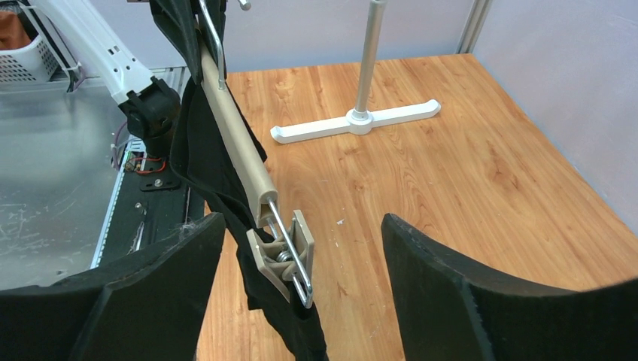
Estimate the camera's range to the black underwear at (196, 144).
24.5 centimeters.
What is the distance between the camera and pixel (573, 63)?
60.5 centimeters.
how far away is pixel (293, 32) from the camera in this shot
79.5 centimeters.
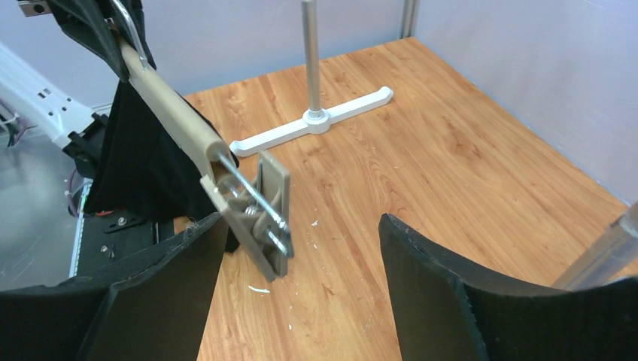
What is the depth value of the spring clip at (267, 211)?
12.2 centimeters.
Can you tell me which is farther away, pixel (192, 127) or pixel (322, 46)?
Pixel (322, 46).
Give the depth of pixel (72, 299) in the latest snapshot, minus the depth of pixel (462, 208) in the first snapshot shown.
-50.6 centimeters.
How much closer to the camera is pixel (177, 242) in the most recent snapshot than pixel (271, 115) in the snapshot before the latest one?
61.1 centimeters.
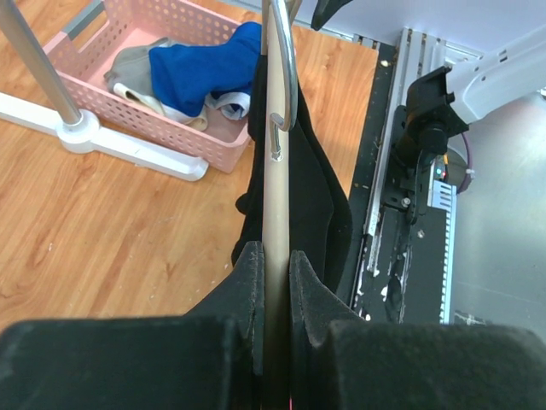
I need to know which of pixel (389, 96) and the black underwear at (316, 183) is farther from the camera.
Pixel (389, 96).
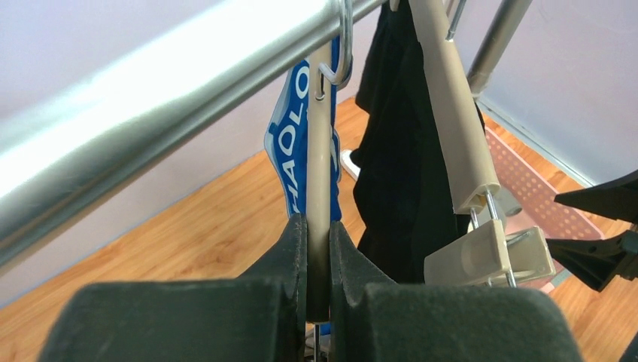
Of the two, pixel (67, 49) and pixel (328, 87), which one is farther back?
Pixel (67, 49).
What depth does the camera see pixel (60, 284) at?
55.8 centimeters.
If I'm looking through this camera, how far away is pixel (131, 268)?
57.5 centimeters.
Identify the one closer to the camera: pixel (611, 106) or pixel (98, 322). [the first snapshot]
Pixel (98, 322).
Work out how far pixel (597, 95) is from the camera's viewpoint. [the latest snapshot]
65.5 centimeters.
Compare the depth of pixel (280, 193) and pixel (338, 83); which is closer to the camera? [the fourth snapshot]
Pixel (338, 83).
